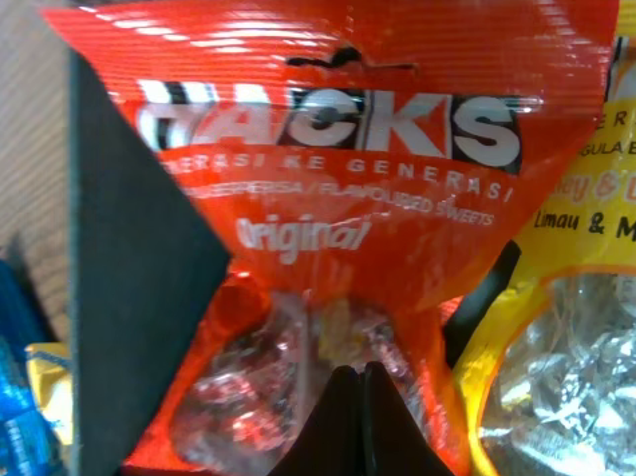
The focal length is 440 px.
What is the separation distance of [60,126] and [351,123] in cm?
19.2

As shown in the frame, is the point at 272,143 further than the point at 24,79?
No

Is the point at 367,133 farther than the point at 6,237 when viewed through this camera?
No

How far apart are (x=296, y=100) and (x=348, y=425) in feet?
0.24

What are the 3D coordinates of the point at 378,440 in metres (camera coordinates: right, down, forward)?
(0.009, 0.030, 0.063)

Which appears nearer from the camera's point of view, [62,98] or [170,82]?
[170,82]

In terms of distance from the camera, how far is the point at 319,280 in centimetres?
10.8

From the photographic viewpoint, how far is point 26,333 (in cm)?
25.1

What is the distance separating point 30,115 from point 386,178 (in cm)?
22.6

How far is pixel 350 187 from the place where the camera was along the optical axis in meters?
0.10

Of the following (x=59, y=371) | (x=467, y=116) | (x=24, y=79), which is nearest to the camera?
(x=467, y=116)

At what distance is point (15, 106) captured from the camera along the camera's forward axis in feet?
0.82

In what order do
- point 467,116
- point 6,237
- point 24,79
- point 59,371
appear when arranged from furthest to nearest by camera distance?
1. point 6,237
2. point 24,79
3. point 59,371
4. point 467,116

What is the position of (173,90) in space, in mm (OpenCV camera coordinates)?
(-34, -35, 105)

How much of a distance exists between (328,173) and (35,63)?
0.21m

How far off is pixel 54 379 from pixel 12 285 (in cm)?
7.3

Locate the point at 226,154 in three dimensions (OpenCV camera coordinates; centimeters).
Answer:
(-2.1, -2.0, 10.4)

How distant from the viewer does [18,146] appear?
253mm

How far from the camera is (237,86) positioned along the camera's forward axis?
10.4cm

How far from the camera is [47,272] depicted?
25.7 centimetres

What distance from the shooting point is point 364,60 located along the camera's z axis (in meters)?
0.10

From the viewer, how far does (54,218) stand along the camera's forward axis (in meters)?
0.25

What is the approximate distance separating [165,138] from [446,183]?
6.7cm
